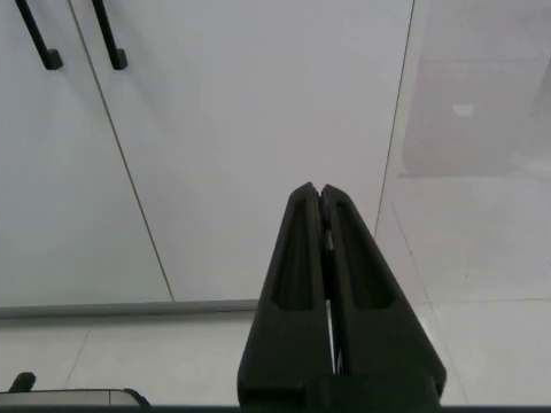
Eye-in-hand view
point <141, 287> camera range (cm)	73.8
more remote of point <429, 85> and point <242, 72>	point <429, 85>
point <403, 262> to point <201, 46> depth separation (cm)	47.7
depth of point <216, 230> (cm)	63.4
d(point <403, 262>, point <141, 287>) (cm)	60.7
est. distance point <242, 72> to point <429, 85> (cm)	78.1
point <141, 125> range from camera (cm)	51.6
